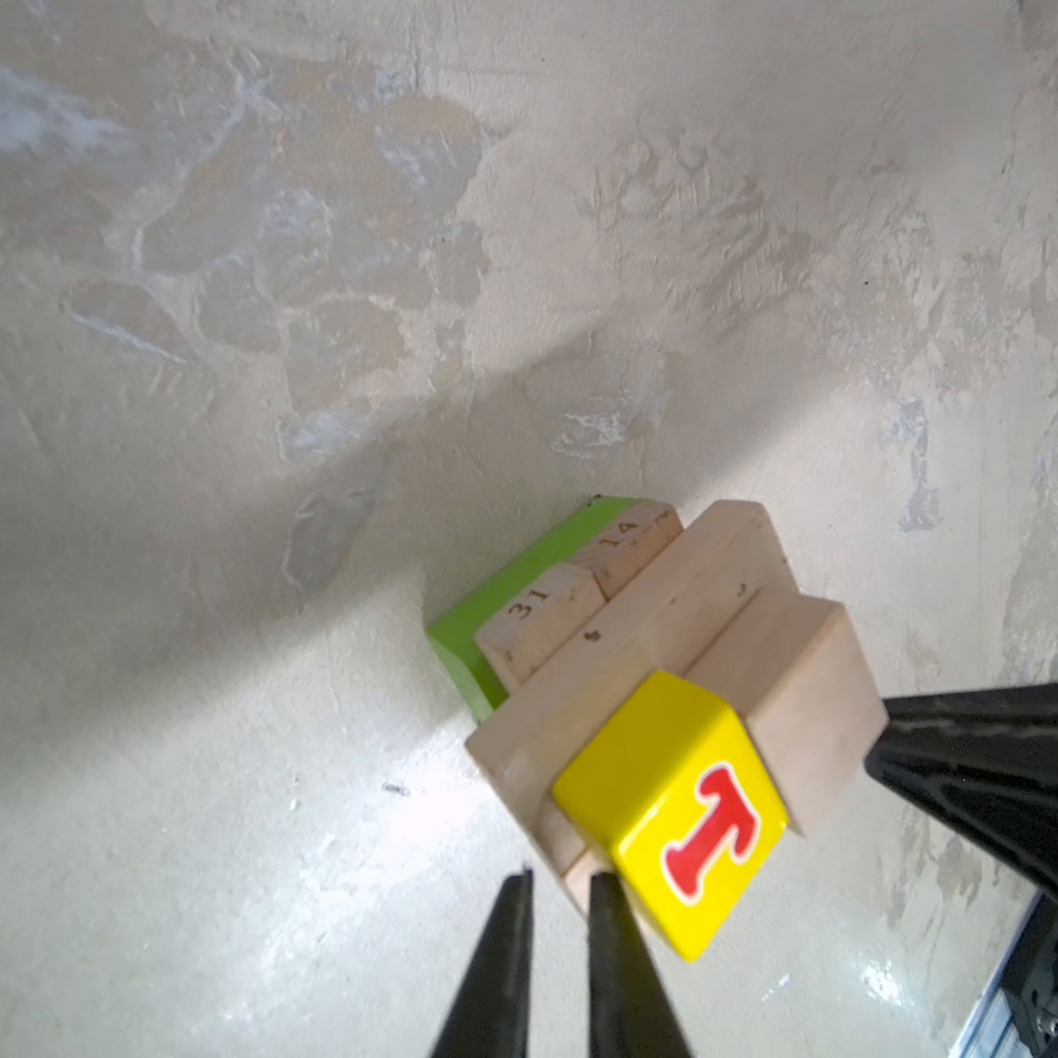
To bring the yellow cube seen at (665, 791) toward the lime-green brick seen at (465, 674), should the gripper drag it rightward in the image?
no
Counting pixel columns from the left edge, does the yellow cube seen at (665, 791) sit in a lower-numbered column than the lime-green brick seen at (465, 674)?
no
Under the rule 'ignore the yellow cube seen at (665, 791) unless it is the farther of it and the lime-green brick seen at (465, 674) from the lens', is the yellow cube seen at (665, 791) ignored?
yes
